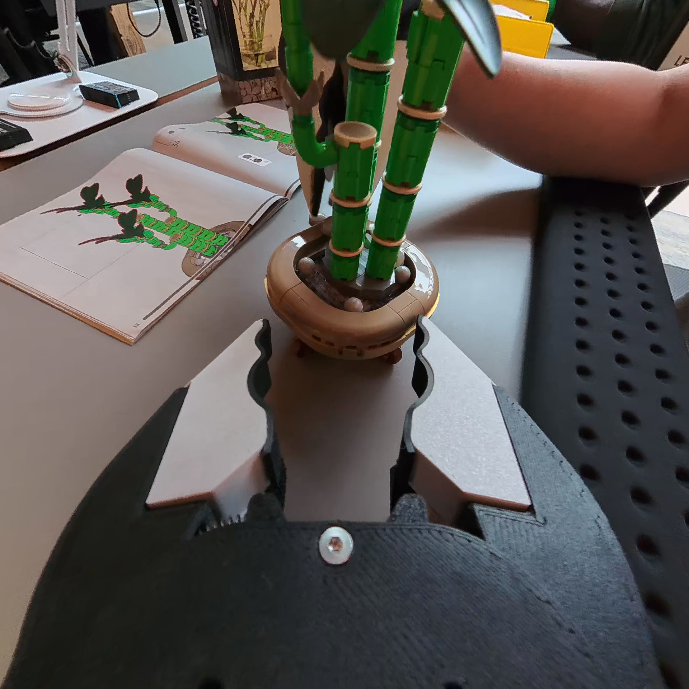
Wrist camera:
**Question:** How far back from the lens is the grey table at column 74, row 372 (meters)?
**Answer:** The camera is 0.176 meters from the grey table at column 74, row 372.

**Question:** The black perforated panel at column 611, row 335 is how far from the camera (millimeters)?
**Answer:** 197 millimeters, roughly.

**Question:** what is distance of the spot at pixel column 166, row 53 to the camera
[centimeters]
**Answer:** I'd say 50.6 centimeters.

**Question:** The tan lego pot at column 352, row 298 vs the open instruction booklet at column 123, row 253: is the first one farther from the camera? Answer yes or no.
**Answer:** no

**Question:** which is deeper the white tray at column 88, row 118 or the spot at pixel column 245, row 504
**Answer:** The white tray at column 88, row 118 is further.

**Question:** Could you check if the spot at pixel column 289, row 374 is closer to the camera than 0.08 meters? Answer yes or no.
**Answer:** no

